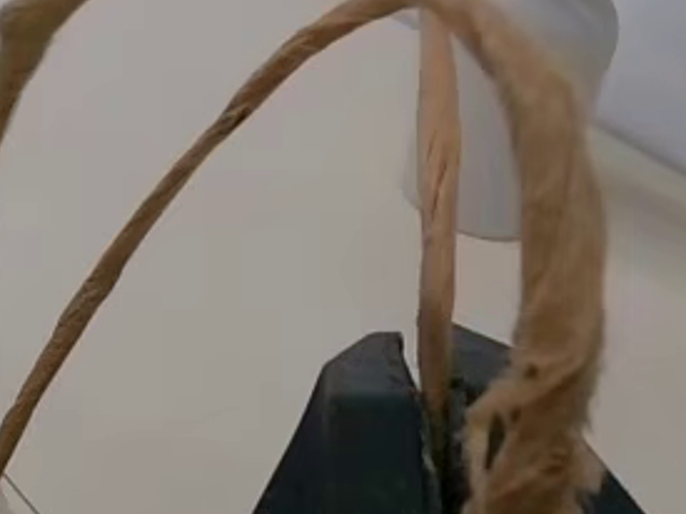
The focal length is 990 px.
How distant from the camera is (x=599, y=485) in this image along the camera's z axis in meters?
0.070

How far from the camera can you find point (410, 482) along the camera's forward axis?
68 millimetres

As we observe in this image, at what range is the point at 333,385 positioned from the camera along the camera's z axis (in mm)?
79

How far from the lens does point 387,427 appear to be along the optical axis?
0.238 feet

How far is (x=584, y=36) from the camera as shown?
42.1 centimetres

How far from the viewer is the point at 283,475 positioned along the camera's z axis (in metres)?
0.073

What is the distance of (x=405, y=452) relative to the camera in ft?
0.231

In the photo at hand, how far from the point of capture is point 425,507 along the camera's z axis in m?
0.066

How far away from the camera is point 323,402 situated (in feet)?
0.254
